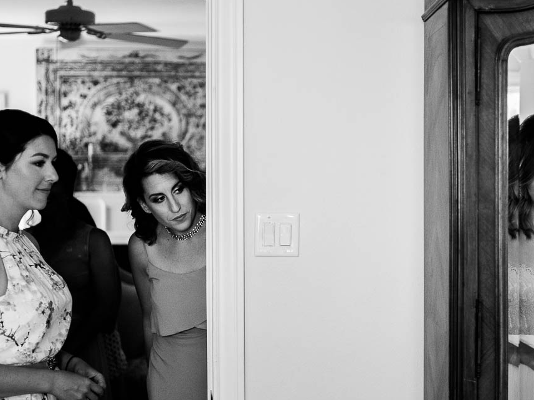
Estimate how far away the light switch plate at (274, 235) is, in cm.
202.1
